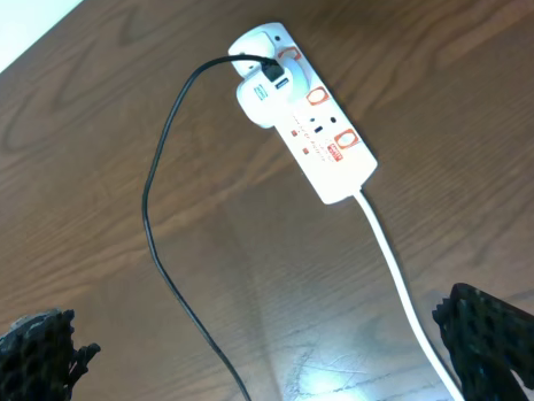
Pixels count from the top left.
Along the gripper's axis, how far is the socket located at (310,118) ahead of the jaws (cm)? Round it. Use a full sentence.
The fingertips would draw level with the socket located at (310,118) after a forward move of 31 cm.

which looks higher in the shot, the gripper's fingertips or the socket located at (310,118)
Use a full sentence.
The socket located at (310,118) is higher in the shot.

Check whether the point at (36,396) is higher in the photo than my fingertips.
No.

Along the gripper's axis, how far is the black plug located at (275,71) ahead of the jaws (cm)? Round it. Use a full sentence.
The fingertips would draw level with the black plug located at (275,71) after a forward move of 30 cm.

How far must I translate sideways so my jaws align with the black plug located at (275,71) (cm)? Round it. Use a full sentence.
The left/right gap between the gripper fingers and the black plug located at (275,71) measures 3 cm right.

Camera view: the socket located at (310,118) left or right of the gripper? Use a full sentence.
With respect to the fingers, the socket located at (310,118) is located on the right.

